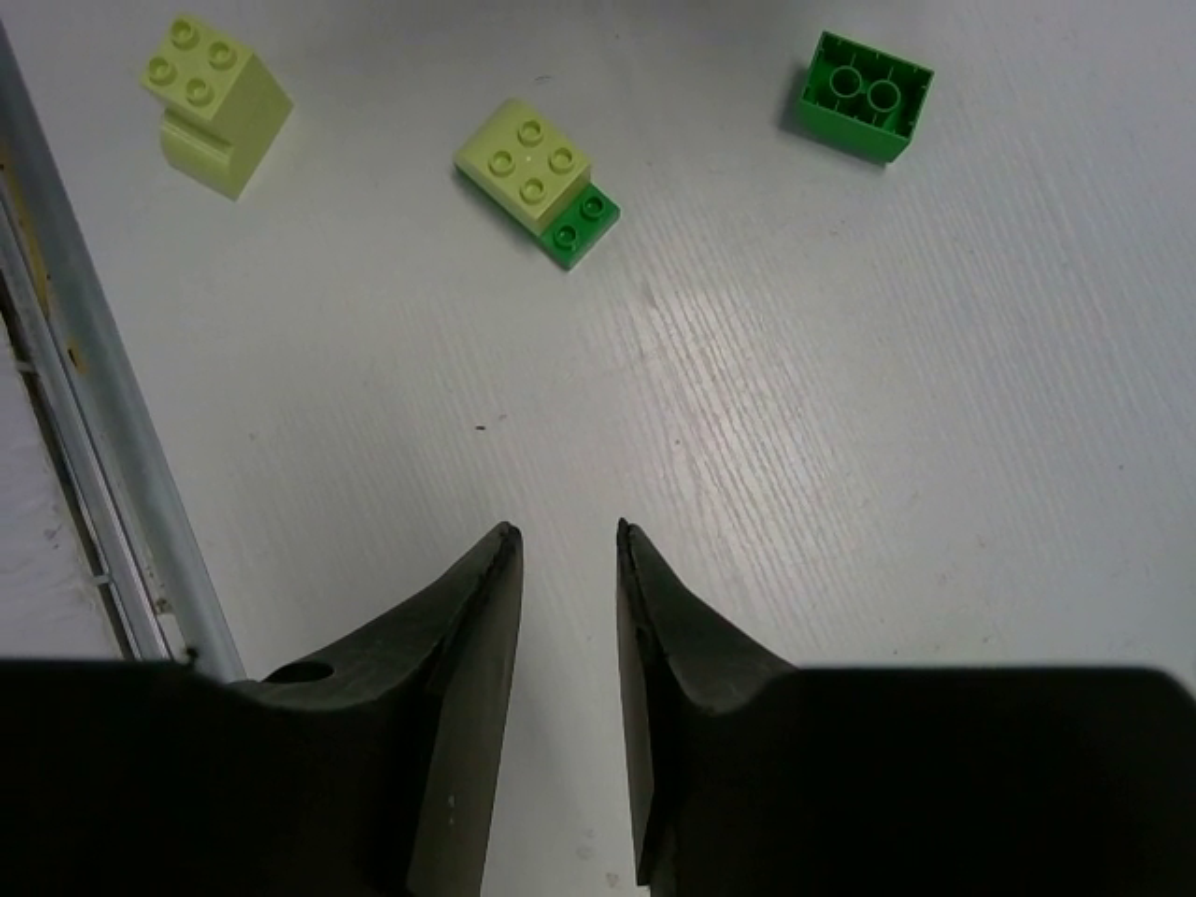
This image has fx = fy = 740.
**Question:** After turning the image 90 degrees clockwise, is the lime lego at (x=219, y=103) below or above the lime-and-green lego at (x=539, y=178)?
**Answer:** above

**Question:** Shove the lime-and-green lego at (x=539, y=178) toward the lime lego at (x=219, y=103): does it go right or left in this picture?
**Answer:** left

